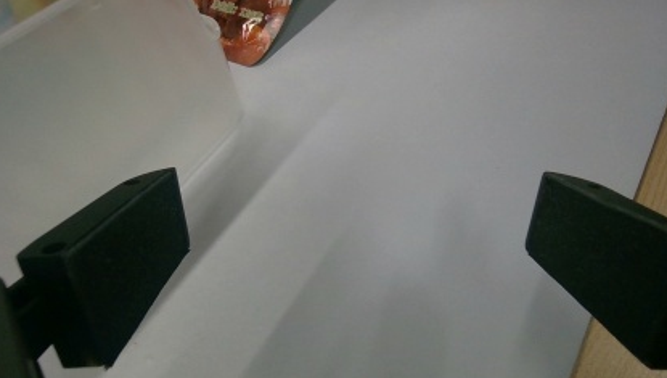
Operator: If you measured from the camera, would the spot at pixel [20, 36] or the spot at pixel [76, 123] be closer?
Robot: The spot at pixel [20, 36].
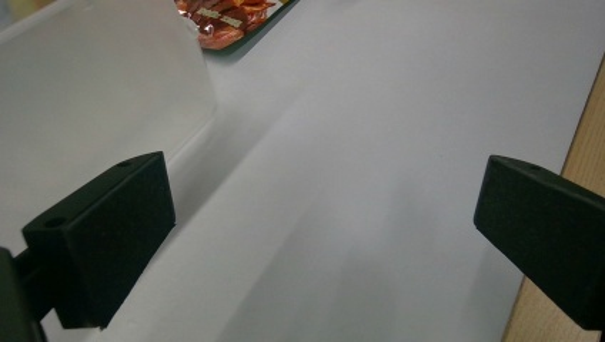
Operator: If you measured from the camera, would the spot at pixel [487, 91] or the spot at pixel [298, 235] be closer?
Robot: The spot at pixel [298, 235].
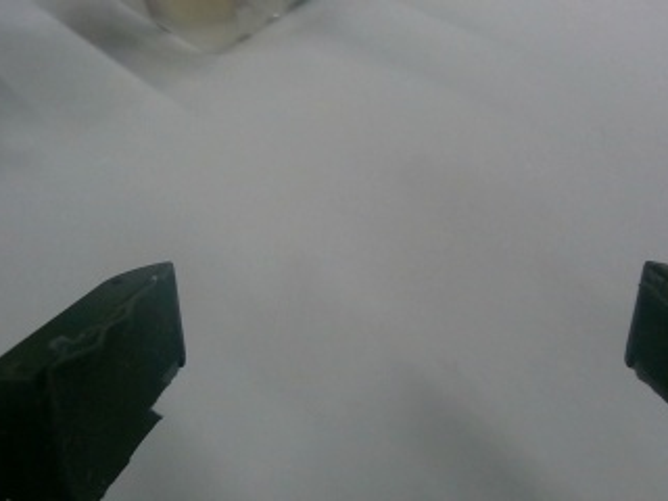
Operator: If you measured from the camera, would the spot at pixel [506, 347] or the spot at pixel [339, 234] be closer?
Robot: The spot at pixel [506, 347].
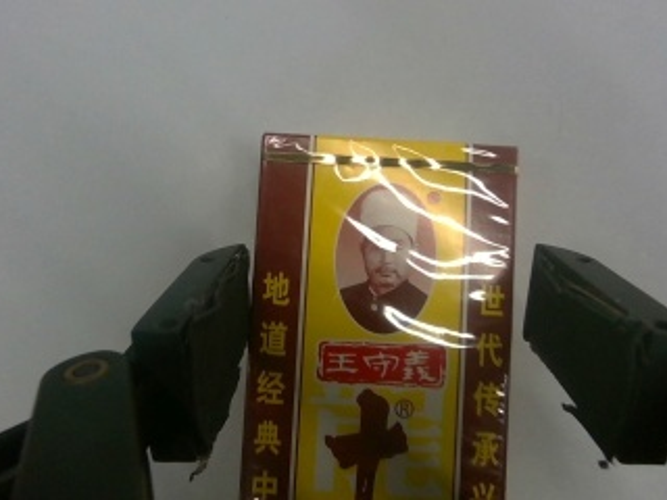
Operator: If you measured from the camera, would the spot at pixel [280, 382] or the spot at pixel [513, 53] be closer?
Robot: The spot at pixel [280, 382].
